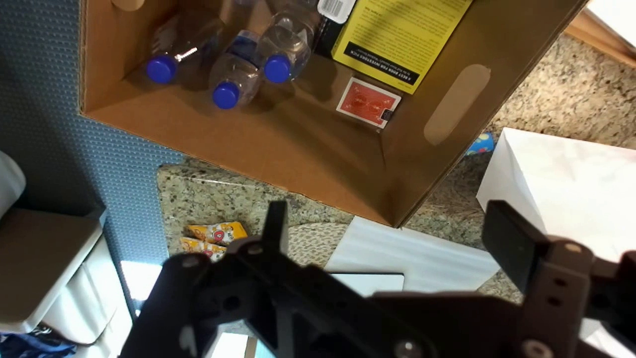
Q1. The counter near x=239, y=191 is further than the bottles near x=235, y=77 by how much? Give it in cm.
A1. 15.7 cm

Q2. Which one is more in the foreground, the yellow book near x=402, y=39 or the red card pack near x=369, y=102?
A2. the yellow book

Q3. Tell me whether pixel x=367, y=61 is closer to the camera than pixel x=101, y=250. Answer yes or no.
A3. yes

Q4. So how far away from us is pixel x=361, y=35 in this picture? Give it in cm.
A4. 52.3 cm

